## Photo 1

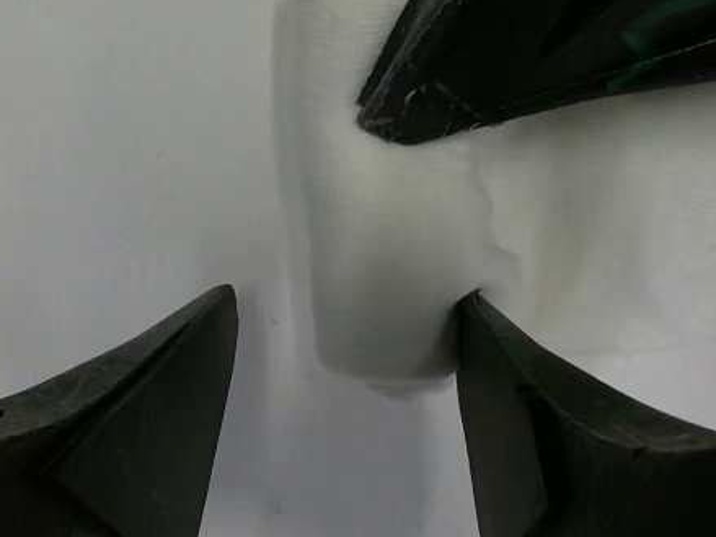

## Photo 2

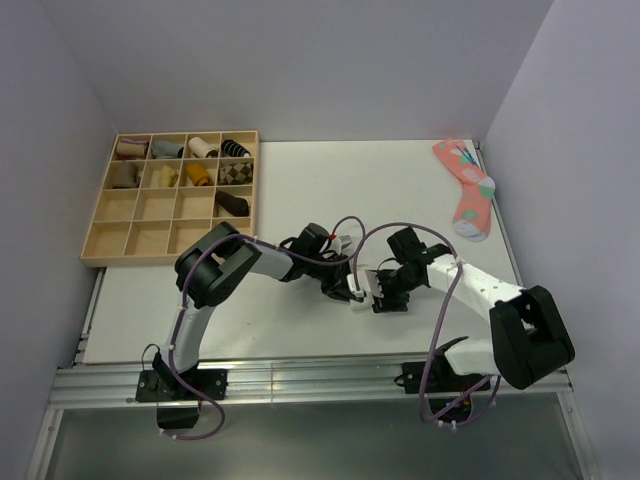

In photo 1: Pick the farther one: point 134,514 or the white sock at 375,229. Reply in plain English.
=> The white sock at 375,229 is further.
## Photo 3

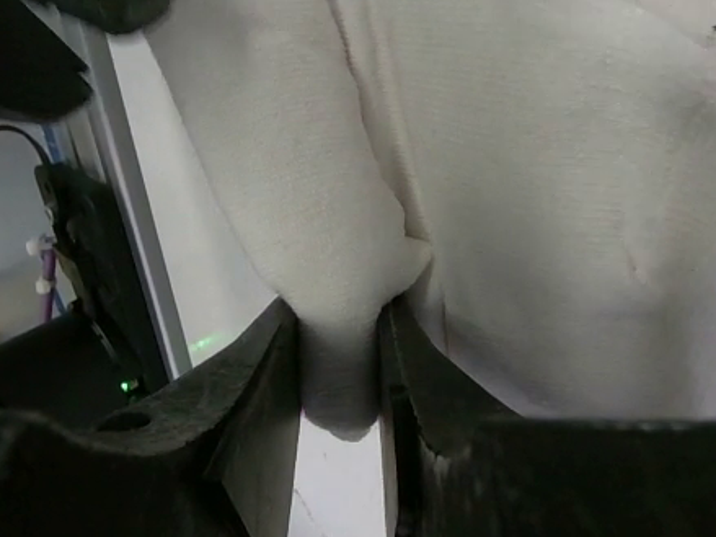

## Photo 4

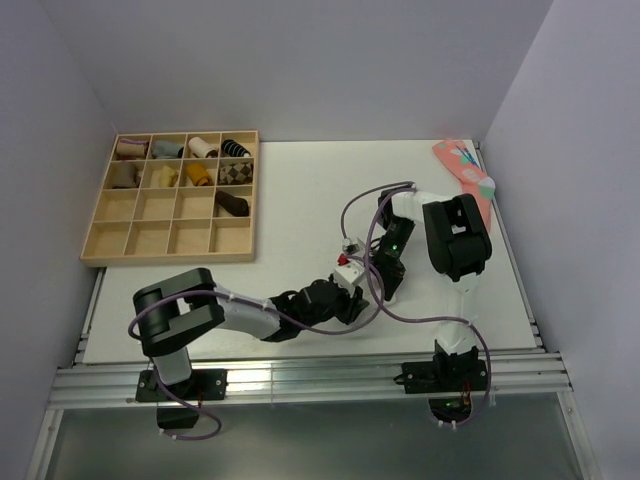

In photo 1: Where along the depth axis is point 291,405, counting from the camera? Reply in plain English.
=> That's 18.1 centimetres.
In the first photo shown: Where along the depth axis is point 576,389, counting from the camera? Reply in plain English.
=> 8.8 centimetres from the camera.
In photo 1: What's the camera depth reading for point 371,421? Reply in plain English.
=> The camera is 18.5 centimetres from point 371,421.
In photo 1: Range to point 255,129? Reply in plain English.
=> Estimated at 15.0 centimetres.
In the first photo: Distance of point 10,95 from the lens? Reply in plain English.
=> Maybe 14.4 centimetres.
